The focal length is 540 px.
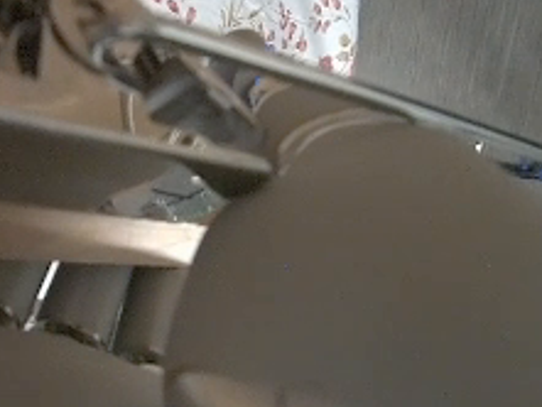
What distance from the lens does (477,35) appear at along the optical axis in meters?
1.926

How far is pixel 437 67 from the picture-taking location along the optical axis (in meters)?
2.009

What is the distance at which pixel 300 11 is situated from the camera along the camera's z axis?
96.2cm

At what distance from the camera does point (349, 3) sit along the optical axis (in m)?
1.036

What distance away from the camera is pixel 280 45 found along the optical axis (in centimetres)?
92.7
